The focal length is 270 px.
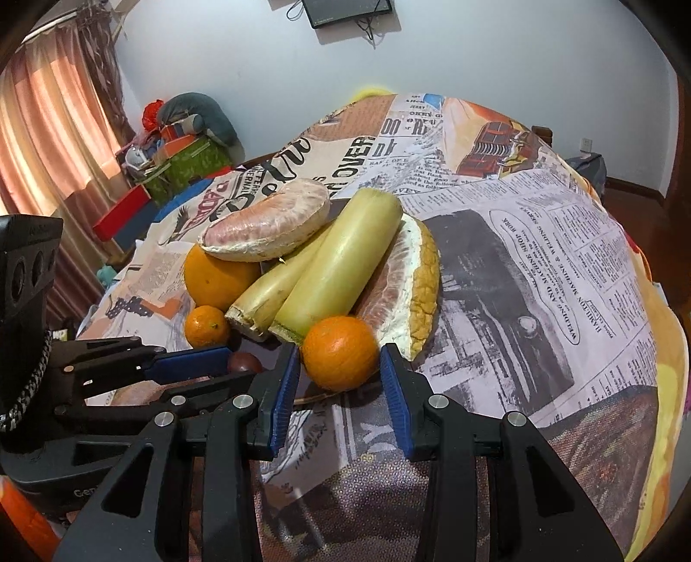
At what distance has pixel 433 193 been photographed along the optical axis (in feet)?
0.821

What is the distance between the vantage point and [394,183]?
29.6 centimetres

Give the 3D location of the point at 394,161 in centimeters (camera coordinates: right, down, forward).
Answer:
(8.4, -18.8, 36.4)

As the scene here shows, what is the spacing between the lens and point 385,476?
0.332 ft

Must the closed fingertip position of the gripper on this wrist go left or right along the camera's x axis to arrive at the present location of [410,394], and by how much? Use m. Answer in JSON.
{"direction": "right", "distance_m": 0.023}

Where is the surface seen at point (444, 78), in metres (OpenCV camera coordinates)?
(0.524, -1.024, 0.935)

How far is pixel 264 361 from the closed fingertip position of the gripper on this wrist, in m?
0.064

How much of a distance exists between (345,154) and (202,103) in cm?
141.0

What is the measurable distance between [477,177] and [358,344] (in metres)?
0.255

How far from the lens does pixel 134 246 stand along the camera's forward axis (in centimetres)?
86.2

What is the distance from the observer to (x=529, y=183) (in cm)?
23.1

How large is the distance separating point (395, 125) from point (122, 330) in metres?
0.540

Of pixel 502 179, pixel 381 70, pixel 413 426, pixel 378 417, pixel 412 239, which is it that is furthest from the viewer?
pixel 381 70

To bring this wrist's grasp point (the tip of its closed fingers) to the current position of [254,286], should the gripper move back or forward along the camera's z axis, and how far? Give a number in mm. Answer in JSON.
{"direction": "forward", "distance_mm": 44}

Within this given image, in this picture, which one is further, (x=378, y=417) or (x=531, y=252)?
(x=531, y=252)

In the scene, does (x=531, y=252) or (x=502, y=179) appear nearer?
(x=531, y=252)

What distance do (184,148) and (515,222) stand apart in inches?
65.01

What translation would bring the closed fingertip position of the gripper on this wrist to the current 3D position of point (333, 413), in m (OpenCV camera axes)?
(-0.003, 0.030, 0.001)

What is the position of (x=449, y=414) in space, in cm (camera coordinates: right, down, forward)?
(3.4, 3.9, 7.0)

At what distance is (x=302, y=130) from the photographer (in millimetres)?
1359

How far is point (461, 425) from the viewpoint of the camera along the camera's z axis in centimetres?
6.5

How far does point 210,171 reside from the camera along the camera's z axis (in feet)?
4.594

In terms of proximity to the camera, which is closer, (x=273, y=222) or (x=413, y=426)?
(x=413, y=426)

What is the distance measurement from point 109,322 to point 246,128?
153.9cm

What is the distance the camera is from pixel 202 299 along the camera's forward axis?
0.180 m

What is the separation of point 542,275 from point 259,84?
1.632 m

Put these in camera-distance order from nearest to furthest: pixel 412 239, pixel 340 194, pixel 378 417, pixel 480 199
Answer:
pixel 378 417 → pixel 412 239 → pixel 480 199 → pixel 340 194
